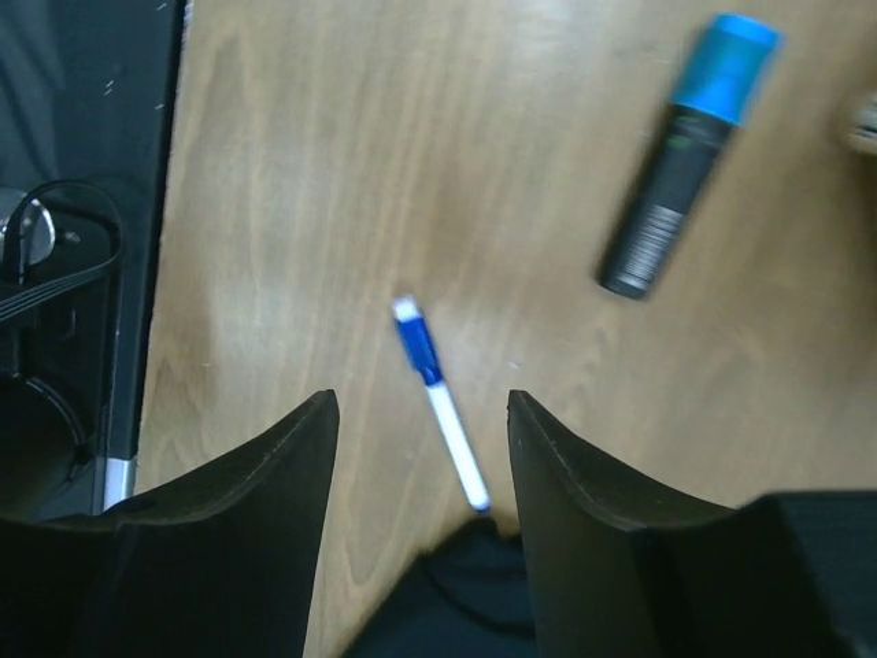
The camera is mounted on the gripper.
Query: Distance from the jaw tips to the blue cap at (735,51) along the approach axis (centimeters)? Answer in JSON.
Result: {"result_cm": 11.2}
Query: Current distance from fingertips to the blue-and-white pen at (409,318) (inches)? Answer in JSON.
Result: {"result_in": 2.9}
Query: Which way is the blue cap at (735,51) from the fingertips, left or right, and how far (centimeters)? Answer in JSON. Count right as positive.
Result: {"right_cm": 10.9}
